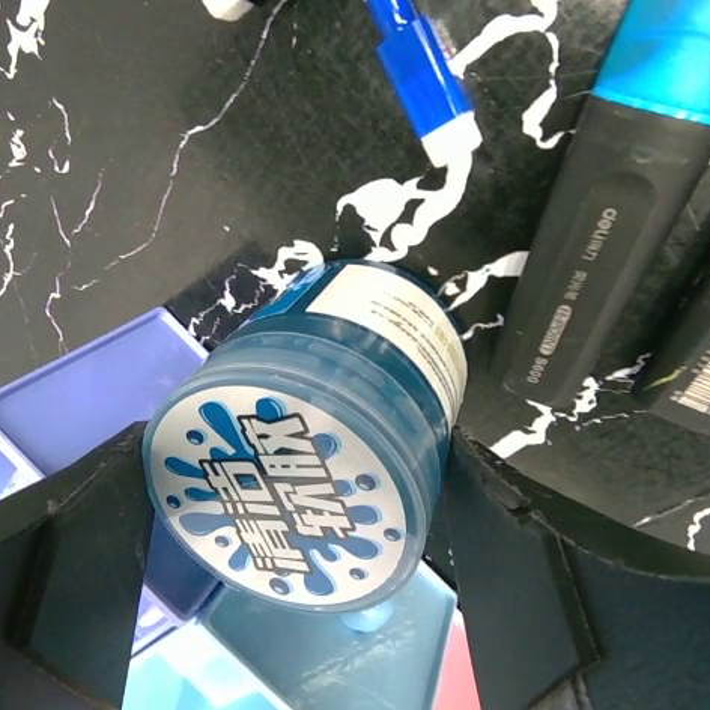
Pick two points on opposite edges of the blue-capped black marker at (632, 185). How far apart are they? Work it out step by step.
True span ≈ 2.6 cm
Edges: (568, 153), (680, 210)
Span in the image = √((680 - 568)² + (210 - 153)²) = 126 px
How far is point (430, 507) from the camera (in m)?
0.115
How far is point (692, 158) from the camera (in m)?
0.117
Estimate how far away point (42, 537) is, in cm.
8.1
